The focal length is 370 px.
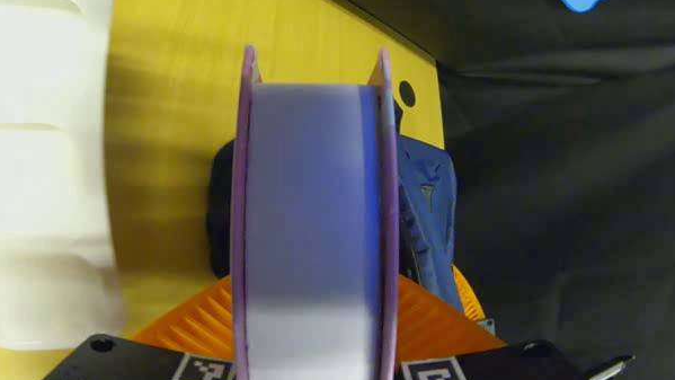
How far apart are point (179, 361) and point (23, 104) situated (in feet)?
0.56

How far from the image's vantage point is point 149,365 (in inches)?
2.95

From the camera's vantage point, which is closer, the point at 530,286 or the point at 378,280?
the point at 378,280

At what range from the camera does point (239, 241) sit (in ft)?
0.26

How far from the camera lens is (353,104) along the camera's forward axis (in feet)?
0.27

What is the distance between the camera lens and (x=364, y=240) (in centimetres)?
8.2

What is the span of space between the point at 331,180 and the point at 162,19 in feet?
1.19

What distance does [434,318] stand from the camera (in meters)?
0.11

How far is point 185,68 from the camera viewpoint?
344 millimetres

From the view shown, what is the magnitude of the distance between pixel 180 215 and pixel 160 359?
297 mm

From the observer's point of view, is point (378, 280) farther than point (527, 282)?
No

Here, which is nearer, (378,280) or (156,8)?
(378,280)

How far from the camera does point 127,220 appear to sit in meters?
0.31

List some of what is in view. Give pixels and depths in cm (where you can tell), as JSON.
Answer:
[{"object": "book", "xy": [312, 249], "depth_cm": 8.1}, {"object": "schoolbag", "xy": [428, 215]}, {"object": "yellow table", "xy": [186, 24]}]

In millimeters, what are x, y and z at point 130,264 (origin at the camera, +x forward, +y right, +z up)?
(310, -200, -93)

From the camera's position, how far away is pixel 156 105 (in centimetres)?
32.3

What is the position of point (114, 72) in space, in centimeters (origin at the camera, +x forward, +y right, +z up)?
(28.7, -22.0, 12.0)

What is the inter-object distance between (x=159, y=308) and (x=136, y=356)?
0.30 m
